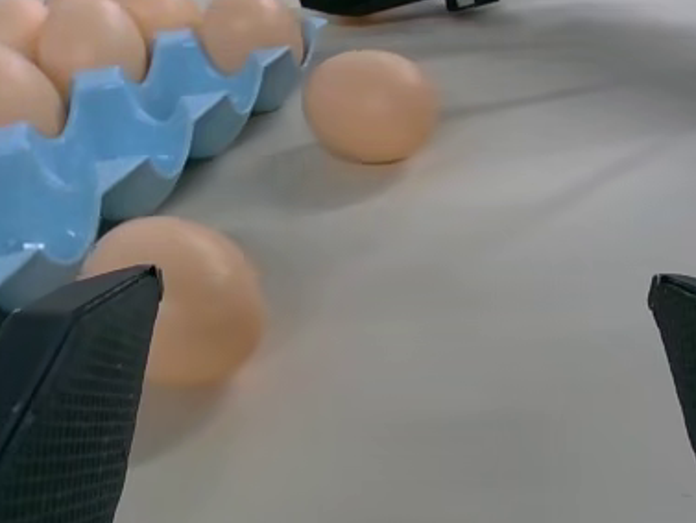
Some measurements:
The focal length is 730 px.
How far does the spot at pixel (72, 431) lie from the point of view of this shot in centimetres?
~7.2 cm.
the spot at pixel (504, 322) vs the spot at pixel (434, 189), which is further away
The spot at pixel (434, 189).
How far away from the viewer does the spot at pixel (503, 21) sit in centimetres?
~38.1 cm.
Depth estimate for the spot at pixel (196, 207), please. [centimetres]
~26.3 cm.
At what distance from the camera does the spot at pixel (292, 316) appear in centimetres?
~21.1 cm.
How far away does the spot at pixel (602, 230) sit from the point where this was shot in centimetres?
~23.1 cm.
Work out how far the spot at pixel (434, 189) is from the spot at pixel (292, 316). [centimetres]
~8.0 cm.
